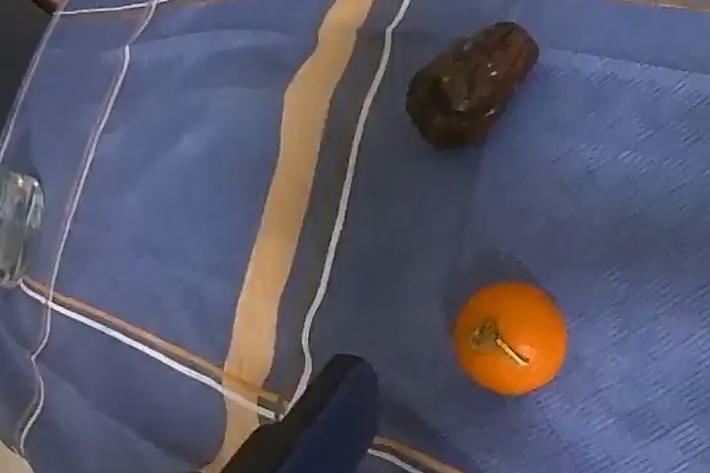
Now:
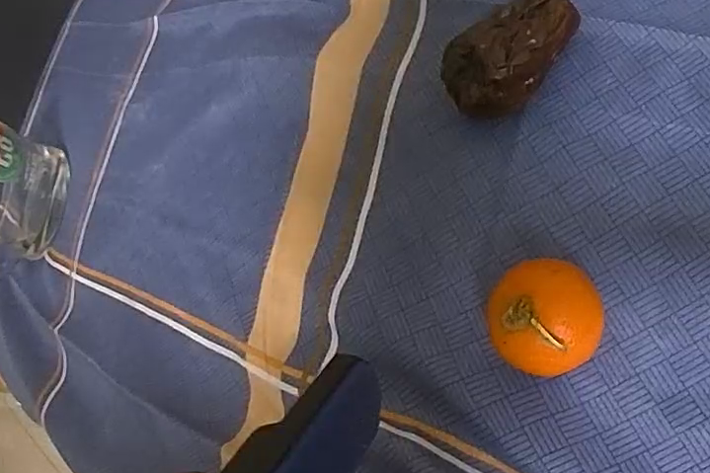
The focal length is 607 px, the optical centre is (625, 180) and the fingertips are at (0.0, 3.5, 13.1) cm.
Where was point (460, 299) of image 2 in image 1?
[428, 323]
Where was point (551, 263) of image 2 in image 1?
[514, 286]
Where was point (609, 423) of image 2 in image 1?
[575, 438]
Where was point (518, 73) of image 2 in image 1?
[481, 104]
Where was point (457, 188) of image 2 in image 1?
[423, 216]
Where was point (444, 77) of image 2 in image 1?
[410, 109]
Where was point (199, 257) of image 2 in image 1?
[175, 286]
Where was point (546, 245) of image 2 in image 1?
[509, 269]
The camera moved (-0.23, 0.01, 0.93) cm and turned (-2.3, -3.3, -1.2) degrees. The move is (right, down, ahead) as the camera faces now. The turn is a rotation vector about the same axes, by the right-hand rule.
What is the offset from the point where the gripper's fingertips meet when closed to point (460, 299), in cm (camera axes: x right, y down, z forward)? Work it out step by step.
Same point in image 1: (428, 323)
Lens distortion: small
Corrected for the turn = (428, 323) rotated by (2.3, 3.3, 1.2) degrees = (465, 292)
Parallax in y = 292 - 299 = -7 px, too small to triangulate
Depth by eye: about 20.2 cm
Right of the camera: about -5.7 cm
Down from the camera: about 4.1 cm
From the fingertips = (right, down, depth) - fingertips = (-5.7, 4.1, 20.2) - (0.0, 3.5, 13.1) = (-5.7, 0.6, 7.1) cm
Between the fingers? no
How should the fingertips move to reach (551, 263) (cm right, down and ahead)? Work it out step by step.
Same point in image 1: (514, 286)
Lens distortion: small
Corrected for the turn = (514, 286) rotated by (2.3, 3.3, 1.2) degrees = (548, 258)
Parallax in y = 258 - 263 = -5 px, too small to triangulate
Depth by eye: about 18.2 cm
Right of the camera = (x - centre x) * depth / focal length = (551 - 625) * 18.2 / 607 = -2.2 cm
Down from the camera = (y - centre y) * depth / focal length = (263 - 180) * 18.2 / 607 = 2.5 cm
From the fingertips = (right, down, depth) - fingertips = (-2.2, 2.5, 18.2) - (0.0, 3.5, 13.1) = (-2.2, -1.0, 5.1) cm
Between the fingers? no
